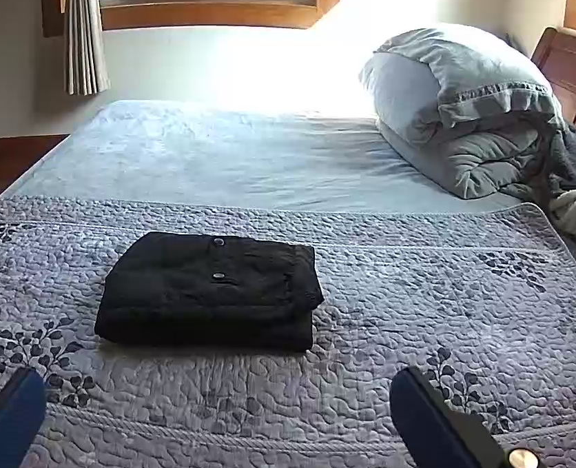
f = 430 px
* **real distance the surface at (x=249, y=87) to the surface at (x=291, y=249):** 5.8 ft
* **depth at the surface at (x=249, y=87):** 7.5 ft
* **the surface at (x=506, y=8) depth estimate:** 6.8 ft
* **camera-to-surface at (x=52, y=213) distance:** 3.0 ft
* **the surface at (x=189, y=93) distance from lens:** 7.5 ft
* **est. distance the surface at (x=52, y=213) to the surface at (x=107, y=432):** 2.1 ft
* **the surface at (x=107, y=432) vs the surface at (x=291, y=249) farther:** The surface at (x=291, y=249)
